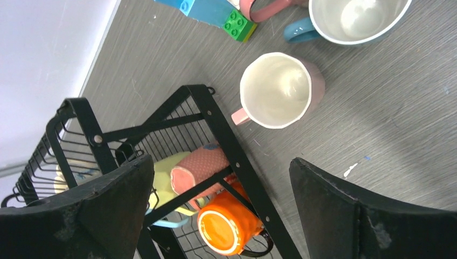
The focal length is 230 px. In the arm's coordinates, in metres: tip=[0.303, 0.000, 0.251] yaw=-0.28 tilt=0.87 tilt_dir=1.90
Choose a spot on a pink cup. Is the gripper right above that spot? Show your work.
Pink cup: pixel (281, 89)
Spot straight below the gripper: (313, 117)
Error right in the picture ≈ -0.045 m
Error up in the picture ≈ 0.041 m
Picture right, in the arm's axes = (cos(yaw), sin(yaw)) = (cos(-0.28), sin(-0.28)) = (0.961, -0.276)
Picture up, in the arm's axes = (-sin(yaw), cos(yaw)) = (0.276, 0.961)
Move = error right × picture right + error up × picture up = -0.045 × (0.961, -0.276) + 0.041 × (0.276, 0.961) = (-0.032, 0.052) m
New position = tip + move = (0.303, 0.000) + (-0.032, 0.052) = (0.271, 0.052) m
Length of the move = √((-0.032)² + 0.052²) = 0.061 m
Lined up (within 0.02 m)? 0.061 ≥ 0.02, so no
